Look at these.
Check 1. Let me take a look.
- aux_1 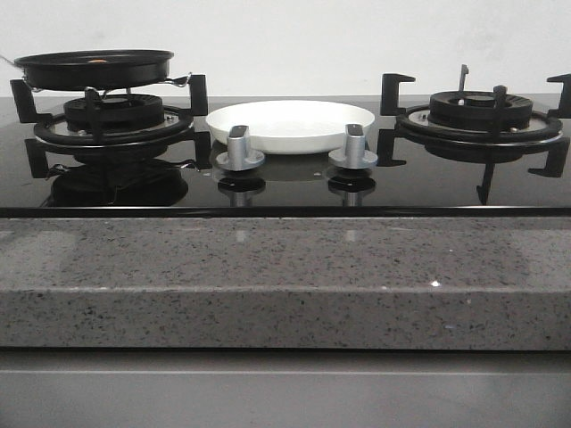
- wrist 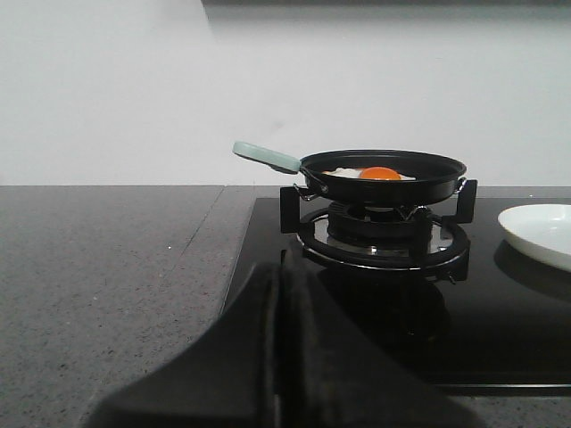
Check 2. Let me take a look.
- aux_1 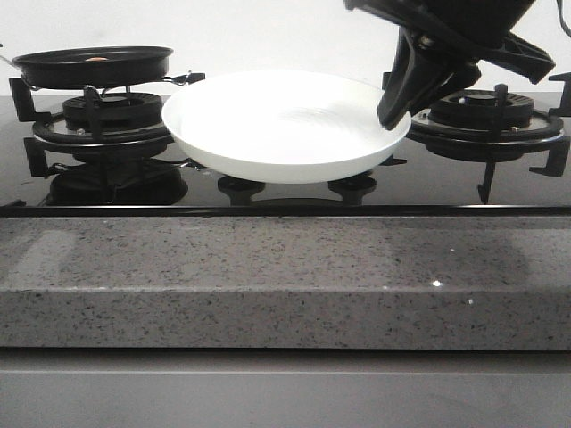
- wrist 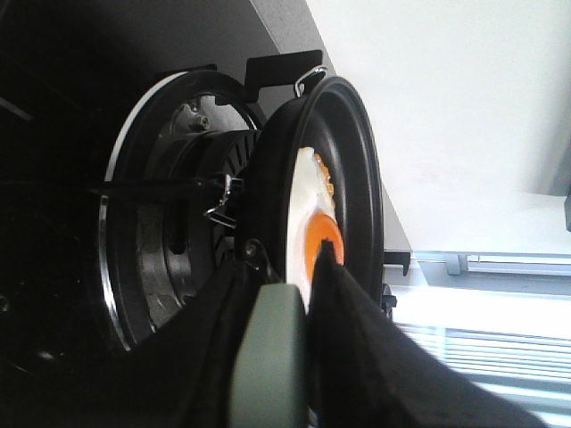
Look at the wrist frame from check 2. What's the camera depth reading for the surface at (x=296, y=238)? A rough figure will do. 20 cm
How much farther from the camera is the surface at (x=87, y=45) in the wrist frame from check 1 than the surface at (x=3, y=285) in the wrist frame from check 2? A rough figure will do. 54 cm
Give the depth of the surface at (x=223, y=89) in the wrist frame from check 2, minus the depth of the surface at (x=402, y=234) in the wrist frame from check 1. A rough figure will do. -16 cm
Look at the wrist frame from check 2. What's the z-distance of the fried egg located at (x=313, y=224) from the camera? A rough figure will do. 22 cm
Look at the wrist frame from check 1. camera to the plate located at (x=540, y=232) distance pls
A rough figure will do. 49 cm
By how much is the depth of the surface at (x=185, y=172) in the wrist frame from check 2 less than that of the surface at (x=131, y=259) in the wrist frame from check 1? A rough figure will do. 23 cm
